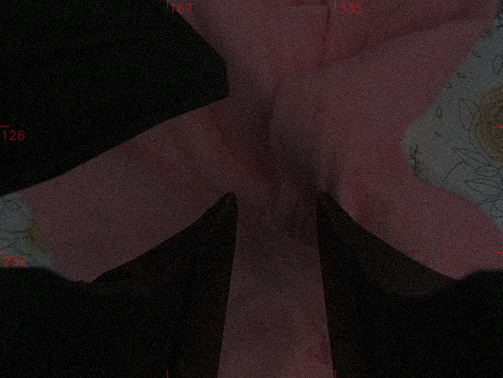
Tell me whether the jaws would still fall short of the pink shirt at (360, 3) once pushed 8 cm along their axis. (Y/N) Y
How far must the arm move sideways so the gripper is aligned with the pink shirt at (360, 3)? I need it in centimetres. Just about 4.2 cm right.
